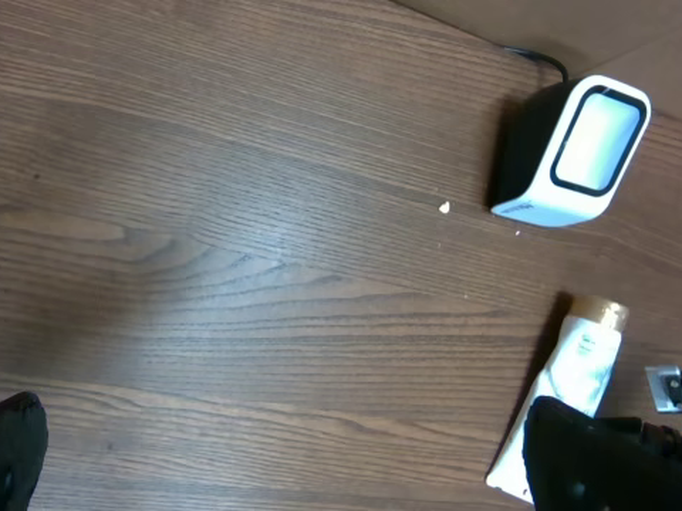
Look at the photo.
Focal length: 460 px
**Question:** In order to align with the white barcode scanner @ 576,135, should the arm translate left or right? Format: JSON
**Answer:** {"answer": "right"}

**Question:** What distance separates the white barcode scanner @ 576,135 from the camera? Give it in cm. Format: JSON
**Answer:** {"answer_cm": 38}

